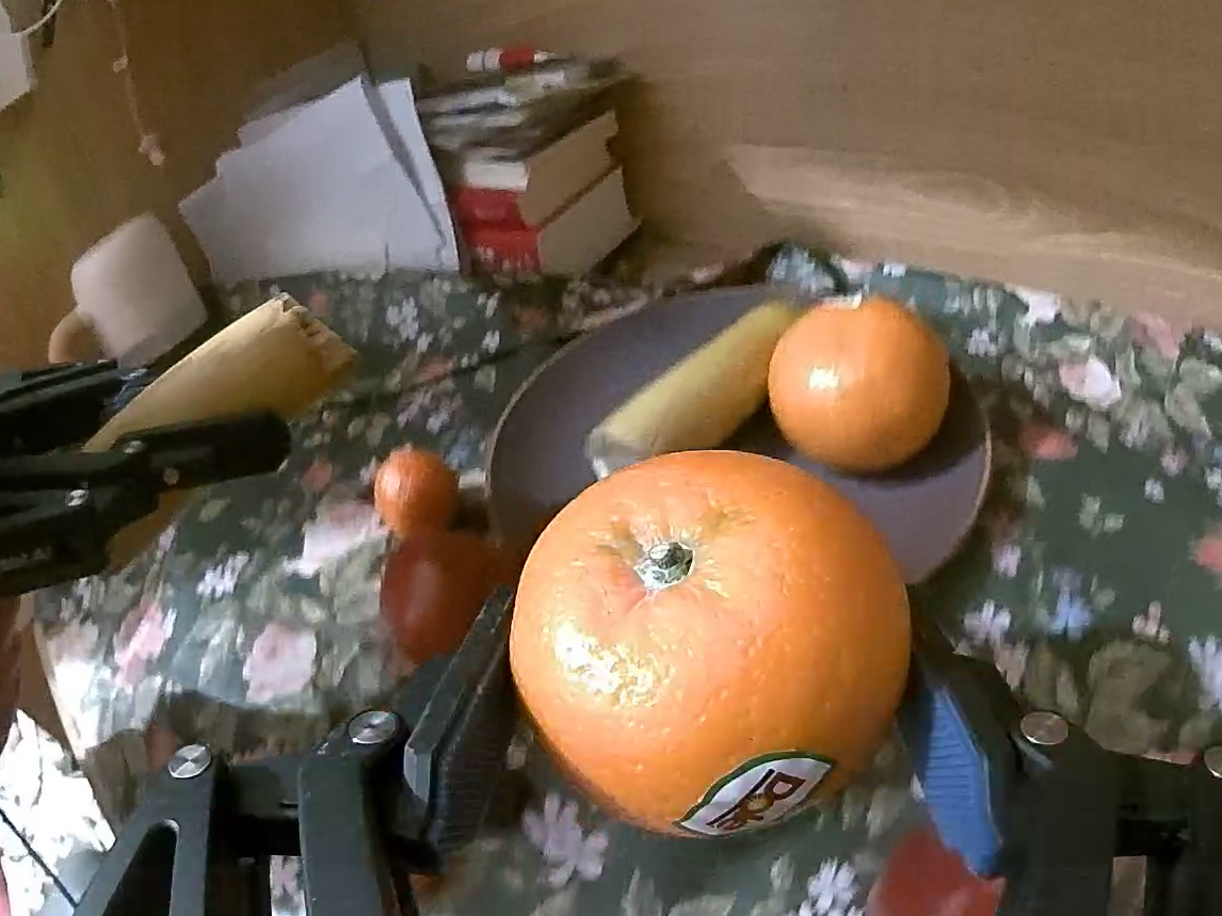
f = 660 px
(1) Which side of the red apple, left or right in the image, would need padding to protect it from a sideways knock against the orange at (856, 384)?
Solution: Right.
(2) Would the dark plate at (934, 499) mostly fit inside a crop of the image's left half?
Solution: No.
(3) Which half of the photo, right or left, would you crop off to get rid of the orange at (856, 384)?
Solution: Right.
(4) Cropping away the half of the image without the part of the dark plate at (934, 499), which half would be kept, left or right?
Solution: Right.
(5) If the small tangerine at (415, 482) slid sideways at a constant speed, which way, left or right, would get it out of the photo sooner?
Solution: Left.
